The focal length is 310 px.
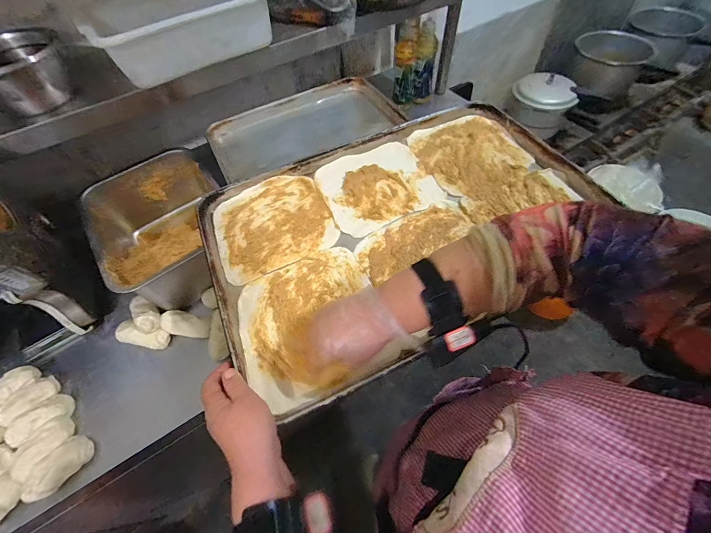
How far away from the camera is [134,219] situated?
2.585 feet

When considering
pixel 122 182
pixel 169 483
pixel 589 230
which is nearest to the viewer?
pixel 589 230

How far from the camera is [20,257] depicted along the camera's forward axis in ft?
1.666

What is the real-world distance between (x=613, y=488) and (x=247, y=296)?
0.413 metres

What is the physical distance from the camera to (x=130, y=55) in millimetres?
574

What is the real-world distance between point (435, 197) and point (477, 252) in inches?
9.86

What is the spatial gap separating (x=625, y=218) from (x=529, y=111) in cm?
152.8

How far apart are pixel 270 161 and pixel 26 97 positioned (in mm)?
457

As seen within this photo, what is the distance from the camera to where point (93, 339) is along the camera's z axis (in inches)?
25.95

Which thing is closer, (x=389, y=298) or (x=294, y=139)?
(x=389, y=298)

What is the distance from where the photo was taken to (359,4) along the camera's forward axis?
73.8 centimetres

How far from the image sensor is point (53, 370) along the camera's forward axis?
622 mm

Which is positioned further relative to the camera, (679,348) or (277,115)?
(277,115)

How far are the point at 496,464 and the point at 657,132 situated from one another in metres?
2.679

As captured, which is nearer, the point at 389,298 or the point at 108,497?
the point at 389,298

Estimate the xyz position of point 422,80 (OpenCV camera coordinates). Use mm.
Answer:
(216, -606, 1003)

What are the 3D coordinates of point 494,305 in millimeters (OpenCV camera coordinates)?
(135, 38, 301)

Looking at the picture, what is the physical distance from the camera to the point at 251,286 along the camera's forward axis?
0.449m

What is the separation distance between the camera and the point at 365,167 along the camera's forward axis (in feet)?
1.829

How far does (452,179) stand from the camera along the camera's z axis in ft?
1.788

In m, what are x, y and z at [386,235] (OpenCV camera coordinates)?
(0.049, -0.049, 0.488)

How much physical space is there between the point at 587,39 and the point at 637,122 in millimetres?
646

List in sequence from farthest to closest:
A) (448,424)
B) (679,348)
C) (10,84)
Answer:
(10,84)
(448,424)
(679,348)
